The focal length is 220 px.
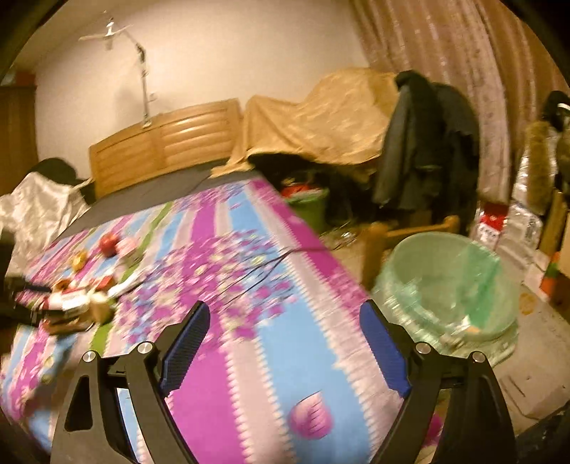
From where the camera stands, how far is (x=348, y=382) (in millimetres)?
176

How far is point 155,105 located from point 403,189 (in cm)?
198.7

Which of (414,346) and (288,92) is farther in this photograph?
(288,92)

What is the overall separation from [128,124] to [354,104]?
187.6 cm

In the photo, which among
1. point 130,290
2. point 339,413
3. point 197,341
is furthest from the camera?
point 130,290

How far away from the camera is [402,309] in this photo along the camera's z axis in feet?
0.784

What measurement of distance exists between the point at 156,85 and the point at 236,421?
2.190 metres

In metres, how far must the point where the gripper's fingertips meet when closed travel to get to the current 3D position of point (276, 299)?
0.170

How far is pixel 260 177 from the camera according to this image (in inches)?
41.74

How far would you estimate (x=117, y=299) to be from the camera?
324 mm

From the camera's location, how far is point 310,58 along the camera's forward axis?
1489 millimetres

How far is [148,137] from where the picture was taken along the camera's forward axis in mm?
1454

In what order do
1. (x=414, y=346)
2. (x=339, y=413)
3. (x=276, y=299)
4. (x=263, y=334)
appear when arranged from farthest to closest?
(x=276, y=299)
(x=263, y=334)
(x=339, y=413)
(x=414, y=346)

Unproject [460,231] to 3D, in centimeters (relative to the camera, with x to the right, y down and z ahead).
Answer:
(108.9, -7.2, 103.4)

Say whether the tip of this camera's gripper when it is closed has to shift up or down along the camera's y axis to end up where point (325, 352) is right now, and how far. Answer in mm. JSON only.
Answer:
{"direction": "down", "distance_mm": 80}

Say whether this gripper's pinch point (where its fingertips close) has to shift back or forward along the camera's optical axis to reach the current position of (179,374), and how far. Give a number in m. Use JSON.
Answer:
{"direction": "back", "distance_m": 0.063}

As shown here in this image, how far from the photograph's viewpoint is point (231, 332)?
25.2 centimetres

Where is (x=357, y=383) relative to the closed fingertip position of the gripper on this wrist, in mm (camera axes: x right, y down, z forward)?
(70, 99, 44)

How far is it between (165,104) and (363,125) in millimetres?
1615

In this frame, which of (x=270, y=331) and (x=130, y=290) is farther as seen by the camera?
(x=130, y=290)

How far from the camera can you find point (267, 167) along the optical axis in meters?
1.270

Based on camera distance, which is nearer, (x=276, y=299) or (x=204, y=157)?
(x=276, y=299)

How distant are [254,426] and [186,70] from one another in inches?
85.94

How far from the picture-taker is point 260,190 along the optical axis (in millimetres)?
826

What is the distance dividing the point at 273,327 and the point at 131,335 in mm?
221

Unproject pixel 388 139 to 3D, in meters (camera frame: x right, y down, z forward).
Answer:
(0.510, -0.506, 0.897)

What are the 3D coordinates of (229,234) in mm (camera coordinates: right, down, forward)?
(-127, -20, 494)
